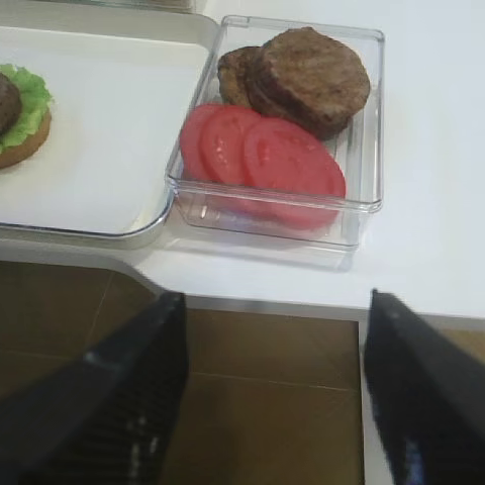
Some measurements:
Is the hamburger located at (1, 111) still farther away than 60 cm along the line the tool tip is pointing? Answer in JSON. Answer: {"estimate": false}
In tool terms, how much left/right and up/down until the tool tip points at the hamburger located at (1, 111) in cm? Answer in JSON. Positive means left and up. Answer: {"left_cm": 19.0, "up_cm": 1.6}
